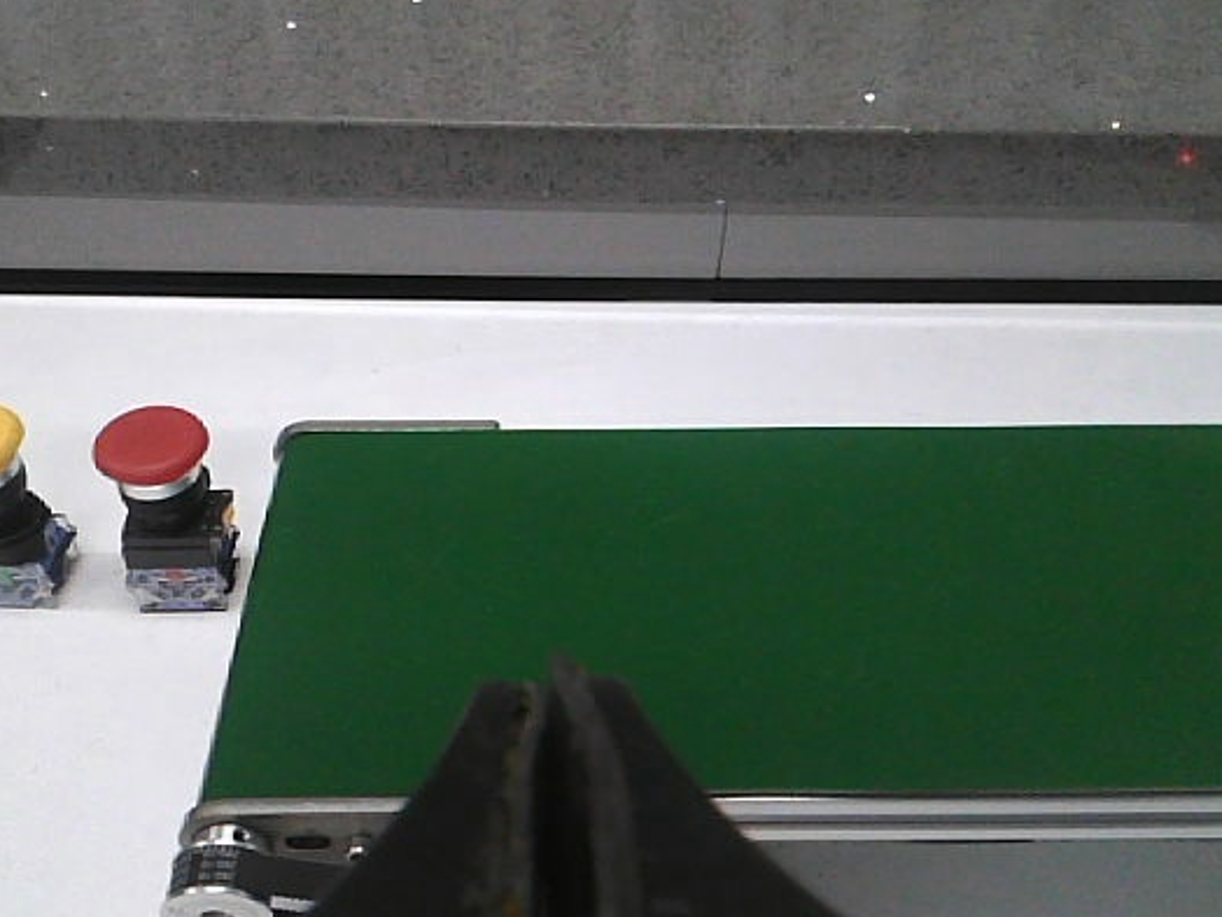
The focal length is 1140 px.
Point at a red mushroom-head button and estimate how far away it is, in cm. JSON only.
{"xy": [152, 444], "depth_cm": 39.5}
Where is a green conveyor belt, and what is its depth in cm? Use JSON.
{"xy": [971, 607], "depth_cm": 34.8}
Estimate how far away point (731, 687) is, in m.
0.326
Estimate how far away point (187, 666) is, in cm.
41.9
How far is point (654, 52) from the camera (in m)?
0.589
